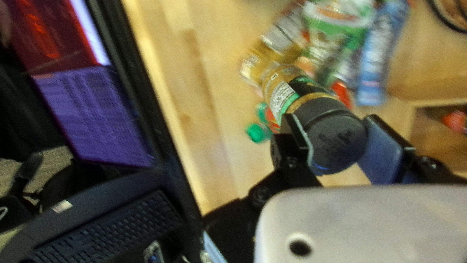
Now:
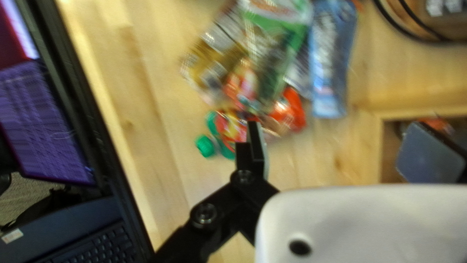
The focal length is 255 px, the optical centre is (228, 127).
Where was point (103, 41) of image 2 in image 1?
[163, 42]
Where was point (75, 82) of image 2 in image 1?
[138, 82]
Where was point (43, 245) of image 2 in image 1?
[90, 212]
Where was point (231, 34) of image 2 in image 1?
[290, 35]
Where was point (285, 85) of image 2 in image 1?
[335, 79]
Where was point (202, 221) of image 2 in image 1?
on the gripper
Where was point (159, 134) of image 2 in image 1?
[214, 124]
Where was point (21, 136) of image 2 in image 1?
[79, 127]
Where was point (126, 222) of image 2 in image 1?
[183, 198]
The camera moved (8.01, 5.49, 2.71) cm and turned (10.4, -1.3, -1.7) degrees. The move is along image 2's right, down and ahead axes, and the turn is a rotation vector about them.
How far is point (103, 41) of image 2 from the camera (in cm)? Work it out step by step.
Same point in image 1: (163, 42)
Lens distortion: small
Without the rotation = (163, 42) rotated by (-10.4, 1.3, 1.7) degrees = (174, 90)
Disparity in x = 174 - 103 = 71 px
Pixels from centre = 174 - 228 = -54 px
Depth = (focal length × move right - pixels from centre × move ahead) / disparity = (255 × 8.01 - (-54) × 2.71) / 71 = (2042.55 - (-146.34)) / 71 = 2188.89 / 71 = 30.8 cm
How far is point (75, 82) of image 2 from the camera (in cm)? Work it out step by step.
Same point in image 1: (138, 82)
Lens distortion: small
Without the rotation = (138, 82) rotated by (-10.4, 1.3, 1.7) degrees = (147, 126)
Disparity in x = 147 - 75 = 72 px
Pixels from centre = 147 - 228 = -81 px
Depth = (focal length × move right - pixels from centre × move ahead) / disparity = (255 × 8.01 - (-81) × 2.71) / 72 = (2042.55 - (-219.51)) / 72 = 2262.06 / 72 = 31.4 cm
